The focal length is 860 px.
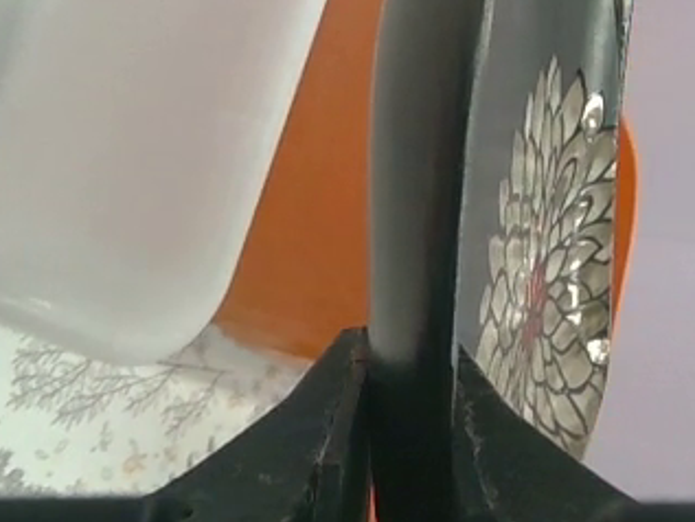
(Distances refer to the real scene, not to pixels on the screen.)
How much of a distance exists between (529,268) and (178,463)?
371mm

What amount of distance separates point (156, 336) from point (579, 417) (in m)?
0.14

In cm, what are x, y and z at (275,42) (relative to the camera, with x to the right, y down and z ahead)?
(-2.8, -8.4, 33.3)

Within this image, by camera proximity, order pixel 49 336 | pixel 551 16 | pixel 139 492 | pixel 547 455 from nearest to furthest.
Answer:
pixel 547 455 < pixel 551 16 < pixel 49 336 < pixel 139 492

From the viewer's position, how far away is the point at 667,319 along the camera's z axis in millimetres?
948

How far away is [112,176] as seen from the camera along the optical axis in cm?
33.8

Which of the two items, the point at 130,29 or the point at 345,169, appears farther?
the point at 345,169

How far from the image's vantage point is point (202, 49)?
0.34 metres

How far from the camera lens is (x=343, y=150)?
1.396 feet

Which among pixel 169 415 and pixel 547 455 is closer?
pixel 547 455

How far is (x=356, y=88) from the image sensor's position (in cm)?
43.5

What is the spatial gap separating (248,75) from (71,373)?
189 mm

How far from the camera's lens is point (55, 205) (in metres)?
0.34

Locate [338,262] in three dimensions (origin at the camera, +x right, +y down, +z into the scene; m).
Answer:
(-0.004, 0.000, 0.413)

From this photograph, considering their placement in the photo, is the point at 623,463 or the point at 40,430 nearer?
the point at 40,430

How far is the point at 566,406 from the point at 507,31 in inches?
4.70

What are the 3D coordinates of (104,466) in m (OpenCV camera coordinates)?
(-0.126, 0.107, 0.459)

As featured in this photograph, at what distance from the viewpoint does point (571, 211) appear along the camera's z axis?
0.20m

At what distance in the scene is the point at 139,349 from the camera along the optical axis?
0.952 ft

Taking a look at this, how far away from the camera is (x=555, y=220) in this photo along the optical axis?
0.20 meters

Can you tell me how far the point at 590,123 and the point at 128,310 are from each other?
6.88 inches

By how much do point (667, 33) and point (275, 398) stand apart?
1.215ft

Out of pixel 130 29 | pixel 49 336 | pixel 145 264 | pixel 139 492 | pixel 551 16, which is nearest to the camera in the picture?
pixel 551 16
